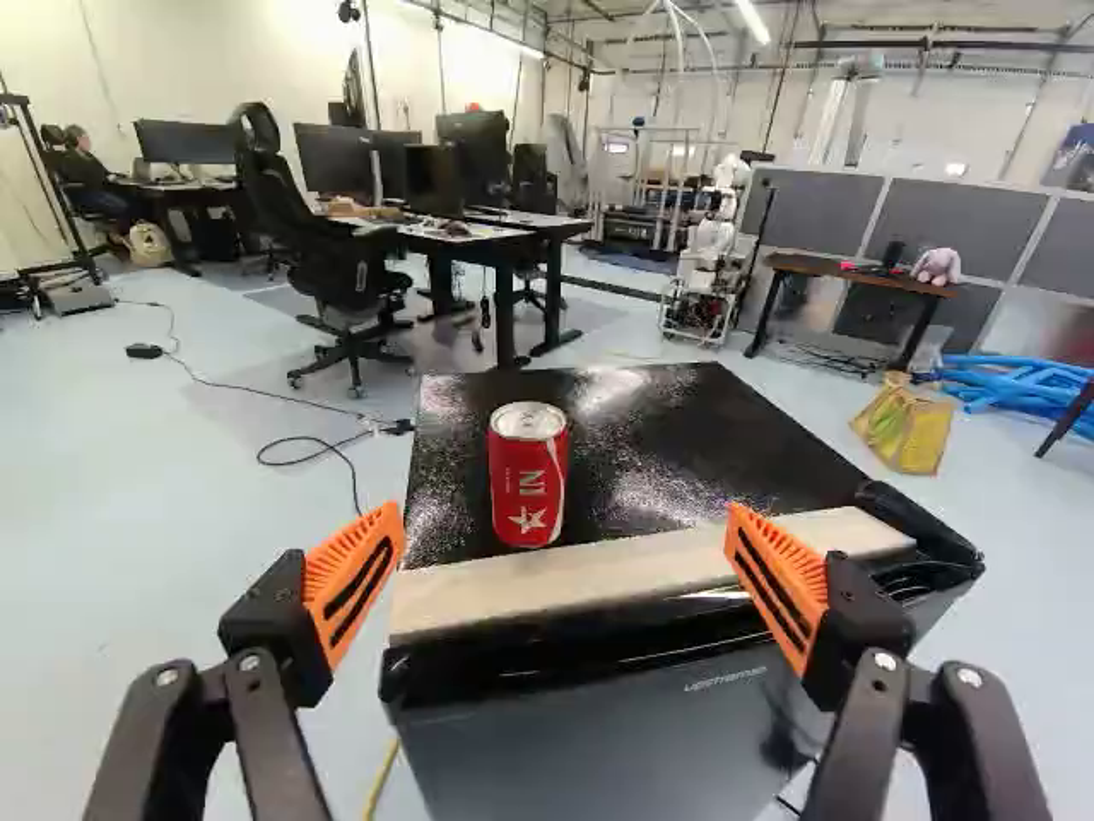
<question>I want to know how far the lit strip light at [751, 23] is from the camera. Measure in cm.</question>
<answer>524.4 centimeters.</answer>
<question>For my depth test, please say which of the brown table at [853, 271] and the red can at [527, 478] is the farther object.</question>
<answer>The brown table is further.</answer>
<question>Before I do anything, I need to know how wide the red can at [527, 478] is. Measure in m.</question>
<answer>Close to 0.058 meters.</answer>
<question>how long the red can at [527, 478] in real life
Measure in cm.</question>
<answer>Roughly 11.6 centimeters.</answer>
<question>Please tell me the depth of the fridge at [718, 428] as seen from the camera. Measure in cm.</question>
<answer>Roughly 49.9 centimeters.</answer>
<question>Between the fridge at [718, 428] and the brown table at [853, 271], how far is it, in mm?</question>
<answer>Approximately 2809 millimeters.</answer>
